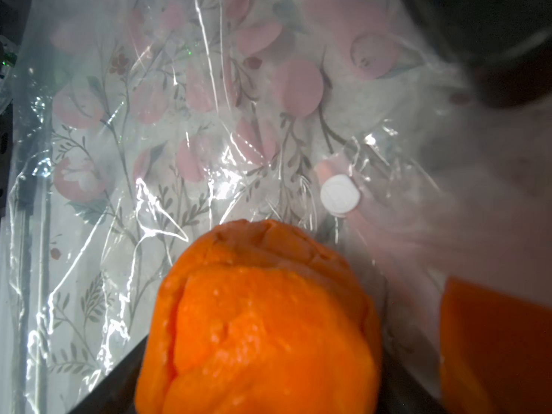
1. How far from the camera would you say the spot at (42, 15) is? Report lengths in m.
0.190 meters.
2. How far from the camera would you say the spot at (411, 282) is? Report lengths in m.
0.100 meters.
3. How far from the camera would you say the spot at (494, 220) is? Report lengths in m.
0.098 meters.
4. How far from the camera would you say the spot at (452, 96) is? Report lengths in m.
0.110 meters.
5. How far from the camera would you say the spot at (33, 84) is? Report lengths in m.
0.176 meters.
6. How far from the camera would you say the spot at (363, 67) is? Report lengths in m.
0.122 meters.
